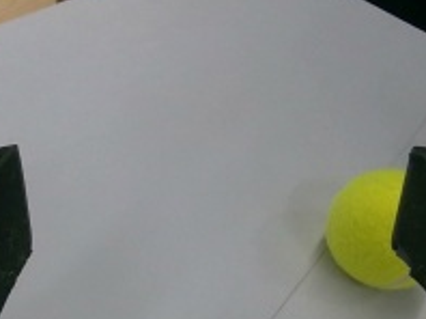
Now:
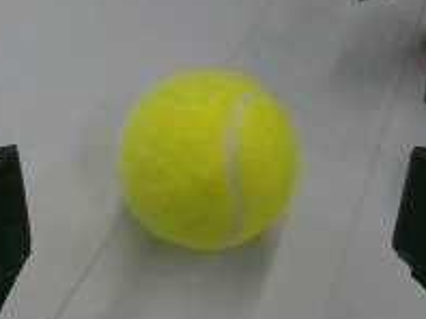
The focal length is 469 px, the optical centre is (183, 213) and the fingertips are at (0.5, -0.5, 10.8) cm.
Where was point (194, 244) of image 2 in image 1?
[375, 283]
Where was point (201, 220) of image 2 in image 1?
[388, 265]
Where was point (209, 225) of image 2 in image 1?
[392, 269]
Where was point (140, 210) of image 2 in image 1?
[343, 253]
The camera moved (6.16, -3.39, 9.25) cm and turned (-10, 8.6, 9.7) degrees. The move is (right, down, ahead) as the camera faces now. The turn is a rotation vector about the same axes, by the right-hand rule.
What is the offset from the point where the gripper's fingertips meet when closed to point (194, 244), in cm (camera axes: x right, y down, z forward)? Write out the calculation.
In image 1: (375, 283)
Lens distortion: small
Without the rotation = (375, 283) rotated by (10, -8.6, -9.7) degrees = (298, 174)
Shift in x = 298 - 194 = 104 px
Pixels from centre = 298 - 183 = 115 px
Depth = (focal length * move right - pixels from centre * move ahead) / shift = (469 * 6.16 - 115 * 9.25) / 104 = (2889.04 - 1063.75) / 104 = 1825.29 / 104 = 17.6 cm
Right of the camera = (x - centre x) * depth / focal length = (194 - 183) * 17.6 / 469 = 0.4 cm
Down from the camera = (y - centre y) * depth / focal length = (244 - 213) * 17.6 / 469 = 1.2 cm
From the fingertips = (right, down, depth) - fingertips = (0.4, 1.2, 17.6) - (0.5, -0.5, 10.8) = (-0.1, 1.7, 6.8) cm
Would closing now pinch that exact spot? no
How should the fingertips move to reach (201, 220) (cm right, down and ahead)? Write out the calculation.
In image 1: (388, 265)
Lens distortion: small
Without the rotation = (388, 265) rotated by (10, -8.6, -9.7) degrees = (308, 155)
Shift in x = 308 - 201 = 107 px
Pixels from centre = 308 - 183 = 125 px
Depth = (focal length * move right - pixels from centre * move ahead) / shift = (469 * 6.16 - 125 * 9.25) / 107 = (2889.04 - 1156.25) / 107 = 1732.79 / 107 = 16.2 cm
Right of the camera = (x - centre x) * depth / focal length = (201 - 183) * 16.2 / 469 = 0.6 cm
Down from the camera = (y - centre y) * depth / focal length = (220 - 213) * 16.2 / 469 = 0.2 cm
From the fingertips = (right, down, depth) - fingertips = (0.6, 0.2, 16.2) - (0.5, -0.5, 10.8) = (0.1, 0.7, 5.4) cm
Would closing now pinch that exact spot? no
